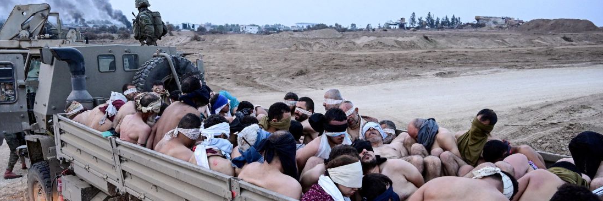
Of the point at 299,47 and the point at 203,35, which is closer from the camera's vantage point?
the point at 299,47

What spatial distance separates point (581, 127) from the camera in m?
10.4

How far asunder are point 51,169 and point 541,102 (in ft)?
38.1

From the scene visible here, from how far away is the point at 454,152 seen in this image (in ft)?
16.0

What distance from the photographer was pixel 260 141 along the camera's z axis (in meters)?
4.02

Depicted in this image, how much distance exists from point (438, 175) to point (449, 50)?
78.1 ft

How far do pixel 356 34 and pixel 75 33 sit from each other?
30.4 metres

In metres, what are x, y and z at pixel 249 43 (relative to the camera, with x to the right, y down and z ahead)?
(-3.22, -3.56, 32.72)

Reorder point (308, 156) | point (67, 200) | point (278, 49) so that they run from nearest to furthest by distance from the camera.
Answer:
point (308, 156) → point (67, 200) → point (278, 49)

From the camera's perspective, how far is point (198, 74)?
8.04 m

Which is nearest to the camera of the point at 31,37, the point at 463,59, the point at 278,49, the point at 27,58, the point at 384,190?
the point at 384,190

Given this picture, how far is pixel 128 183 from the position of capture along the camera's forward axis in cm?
478

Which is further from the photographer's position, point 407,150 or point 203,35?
point 203,35

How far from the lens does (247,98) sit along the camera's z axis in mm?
16940

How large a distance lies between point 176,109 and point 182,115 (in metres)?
0.12

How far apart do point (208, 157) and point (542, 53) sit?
24617 millimetres

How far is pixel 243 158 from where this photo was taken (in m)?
4.02

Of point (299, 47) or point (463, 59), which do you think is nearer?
point (463, 59)

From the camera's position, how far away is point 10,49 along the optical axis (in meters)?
9.52

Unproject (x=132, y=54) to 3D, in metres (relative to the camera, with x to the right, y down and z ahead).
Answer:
(-2.53, -0.69, 7.82)

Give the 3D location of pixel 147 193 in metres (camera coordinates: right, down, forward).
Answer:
(-1.33, 0.80, 4.50)

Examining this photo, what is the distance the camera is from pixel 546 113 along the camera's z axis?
468 inches

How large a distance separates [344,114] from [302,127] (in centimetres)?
91
